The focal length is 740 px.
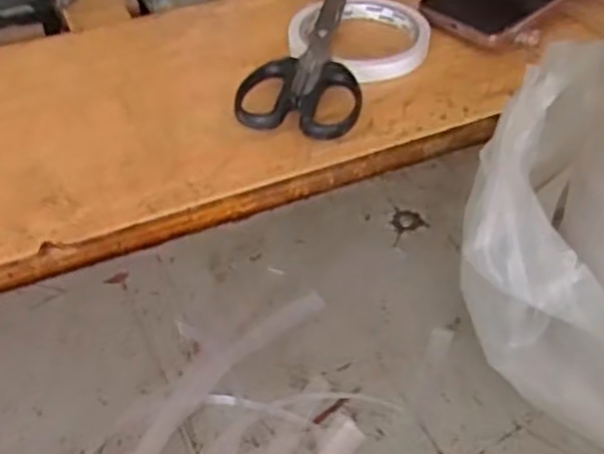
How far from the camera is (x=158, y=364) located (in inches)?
13.24

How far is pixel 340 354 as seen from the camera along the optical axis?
0.338 meters

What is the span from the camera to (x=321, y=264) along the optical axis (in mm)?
379

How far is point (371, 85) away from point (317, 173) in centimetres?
8.8

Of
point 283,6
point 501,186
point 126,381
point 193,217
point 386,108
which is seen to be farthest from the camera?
point 283,6

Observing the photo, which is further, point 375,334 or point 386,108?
point 386,108

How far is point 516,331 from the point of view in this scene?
1.039ft

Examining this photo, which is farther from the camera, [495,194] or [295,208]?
[295,208]

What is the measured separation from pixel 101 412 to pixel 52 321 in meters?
0.062

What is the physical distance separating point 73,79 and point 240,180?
0.498ft

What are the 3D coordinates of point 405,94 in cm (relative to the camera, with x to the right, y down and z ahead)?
(6.6, -8.4, 46.9)

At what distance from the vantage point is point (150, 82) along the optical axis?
47.8cm

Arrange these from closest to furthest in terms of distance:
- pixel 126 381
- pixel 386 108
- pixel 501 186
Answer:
pixel 501 186
pixel 126 381
pixel 386 108

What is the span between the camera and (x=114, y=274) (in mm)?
377

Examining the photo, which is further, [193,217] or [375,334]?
[193,217]

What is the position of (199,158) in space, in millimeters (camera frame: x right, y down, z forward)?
(-59, -39, 424)

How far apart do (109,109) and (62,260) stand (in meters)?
0.117

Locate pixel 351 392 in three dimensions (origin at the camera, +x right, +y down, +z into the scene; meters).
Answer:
(0.022, 0.073, 0.325)

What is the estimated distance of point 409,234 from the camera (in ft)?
1.301

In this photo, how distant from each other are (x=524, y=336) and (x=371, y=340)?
0.069m

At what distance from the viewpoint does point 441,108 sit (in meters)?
0.456

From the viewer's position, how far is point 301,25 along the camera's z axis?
1.660ft
